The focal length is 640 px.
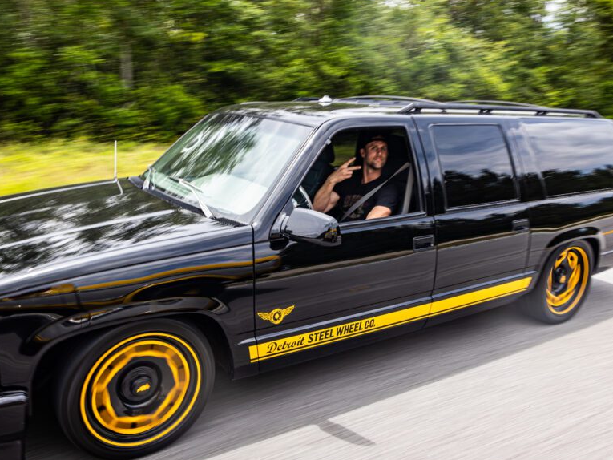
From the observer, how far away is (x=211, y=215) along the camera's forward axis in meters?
3.62

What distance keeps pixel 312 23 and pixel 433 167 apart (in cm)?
1225

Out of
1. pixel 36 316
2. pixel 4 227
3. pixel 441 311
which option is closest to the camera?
pixel 36 316

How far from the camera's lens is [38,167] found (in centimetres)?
936

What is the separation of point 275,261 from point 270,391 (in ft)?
3.12

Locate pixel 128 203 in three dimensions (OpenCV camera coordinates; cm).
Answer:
(-109, -16, 392)

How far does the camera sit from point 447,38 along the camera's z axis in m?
16.9

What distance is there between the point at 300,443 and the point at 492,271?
1.95 meters

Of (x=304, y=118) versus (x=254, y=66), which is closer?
(x=304, y=118)

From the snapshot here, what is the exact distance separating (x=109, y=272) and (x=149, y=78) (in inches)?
464

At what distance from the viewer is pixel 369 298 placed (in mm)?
3950

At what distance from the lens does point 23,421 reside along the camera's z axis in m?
2.89

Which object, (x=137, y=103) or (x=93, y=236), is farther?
(x=137, y=103)

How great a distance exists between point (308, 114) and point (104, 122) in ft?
32.7

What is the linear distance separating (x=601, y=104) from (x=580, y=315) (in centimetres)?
1832

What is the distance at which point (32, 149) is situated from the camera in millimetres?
10735

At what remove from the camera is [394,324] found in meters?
4.15

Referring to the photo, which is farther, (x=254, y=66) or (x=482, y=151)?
(x=254, y=66)

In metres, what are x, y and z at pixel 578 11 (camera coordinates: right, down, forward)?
(9.12, -7.33, 21.58)

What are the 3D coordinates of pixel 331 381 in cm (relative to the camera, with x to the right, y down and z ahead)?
(16, 97, 413)

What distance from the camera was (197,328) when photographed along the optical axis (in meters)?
3.36

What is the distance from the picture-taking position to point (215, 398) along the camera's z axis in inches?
152

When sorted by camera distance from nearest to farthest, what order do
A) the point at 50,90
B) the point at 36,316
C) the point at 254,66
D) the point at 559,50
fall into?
the point at 36,316
the point at 50,90
the point at 254,66
the point at 559,50
